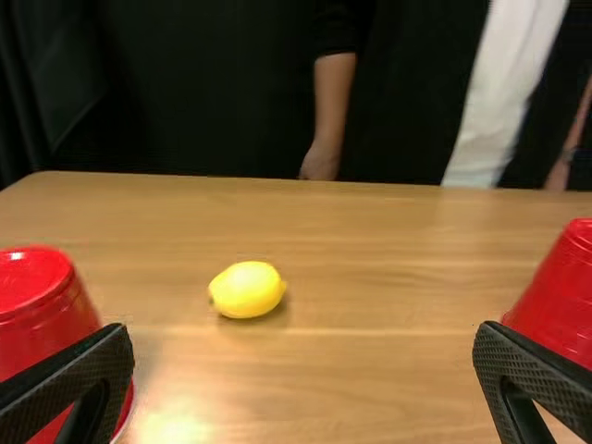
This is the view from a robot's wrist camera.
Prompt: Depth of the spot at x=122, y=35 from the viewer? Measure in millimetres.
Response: Somewhere near 571 millimetres.

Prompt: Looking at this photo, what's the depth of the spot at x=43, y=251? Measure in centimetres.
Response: 20.9 centimetres.

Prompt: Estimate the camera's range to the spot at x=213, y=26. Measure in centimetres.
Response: Somewhere near 58.7 centimetres.

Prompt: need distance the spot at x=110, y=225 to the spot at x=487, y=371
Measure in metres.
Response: Looks like 0.473 metres.

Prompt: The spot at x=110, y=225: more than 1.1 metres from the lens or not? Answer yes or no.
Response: no

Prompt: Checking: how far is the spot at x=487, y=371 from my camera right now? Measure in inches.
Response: The camera is 3.0 inches from the spot at x=487, y=371.

